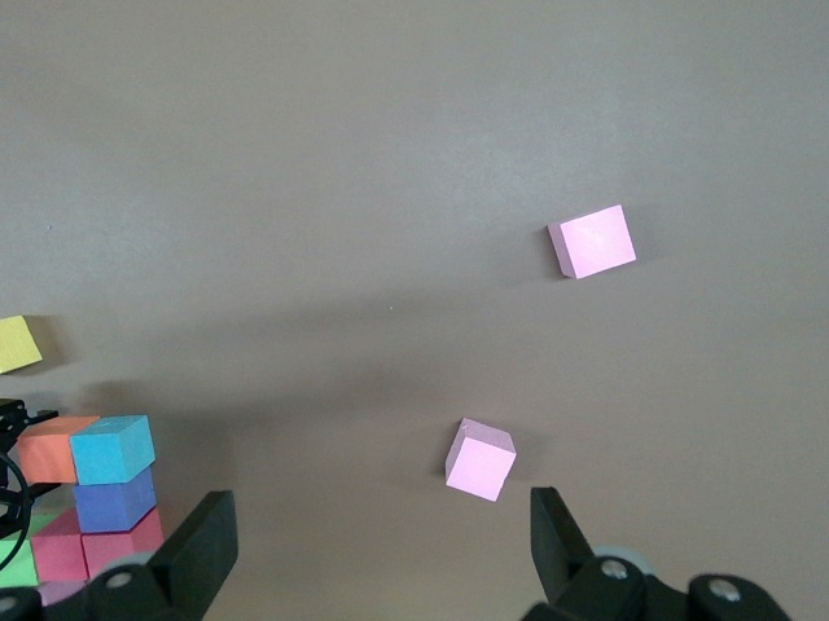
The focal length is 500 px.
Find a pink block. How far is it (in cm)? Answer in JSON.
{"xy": [482, 453], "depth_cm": 54.3}
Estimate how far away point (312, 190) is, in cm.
56.6
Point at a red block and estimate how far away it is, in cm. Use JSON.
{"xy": [105, 546], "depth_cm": 58.7}
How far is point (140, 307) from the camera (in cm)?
59.9
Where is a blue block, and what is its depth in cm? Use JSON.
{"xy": [113, 449], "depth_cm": 56.8}
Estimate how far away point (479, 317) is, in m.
0.580
